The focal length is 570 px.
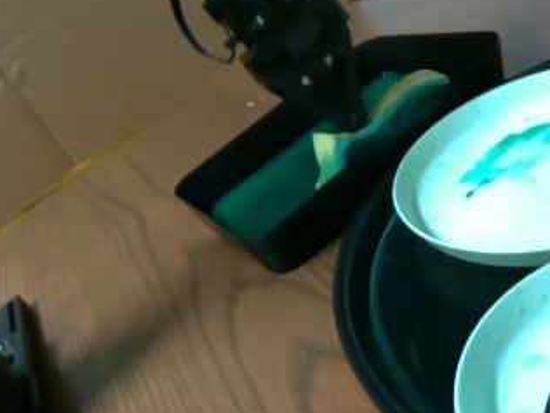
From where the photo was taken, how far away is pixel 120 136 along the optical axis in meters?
0.89

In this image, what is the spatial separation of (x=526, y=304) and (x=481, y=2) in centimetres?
48.5

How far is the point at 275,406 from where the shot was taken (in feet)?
1.01

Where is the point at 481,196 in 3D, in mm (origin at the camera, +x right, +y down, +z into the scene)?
(130, -6, 361)

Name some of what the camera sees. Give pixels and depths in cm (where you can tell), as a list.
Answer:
- black tray [397, 319]: 31.5 cm
- green tray [277, 206]

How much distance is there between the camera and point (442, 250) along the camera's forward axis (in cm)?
32.4

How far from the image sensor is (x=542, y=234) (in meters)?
0.31

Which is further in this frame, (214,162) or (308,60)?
(214,162)

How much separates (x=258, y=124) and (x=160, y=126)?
350 millimetres

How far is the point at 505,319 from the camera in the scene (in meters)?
0.25

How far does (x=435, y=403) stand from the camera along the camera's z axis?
0.852ft

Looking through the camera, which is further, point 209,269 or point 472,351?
point 209,269

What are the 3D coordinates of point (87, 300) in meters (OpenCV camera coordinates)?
(-0.174, 0.088, 0.517)

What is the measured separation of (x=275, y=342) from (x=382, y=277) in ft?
0.25

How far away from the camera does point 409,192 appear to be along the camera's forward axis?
15.14 inches

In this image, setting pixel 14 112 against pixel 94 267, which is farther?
pixel 14 112

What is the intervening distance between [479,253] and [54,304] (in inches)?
16.14

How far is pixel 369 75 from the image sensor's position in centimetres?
59.1
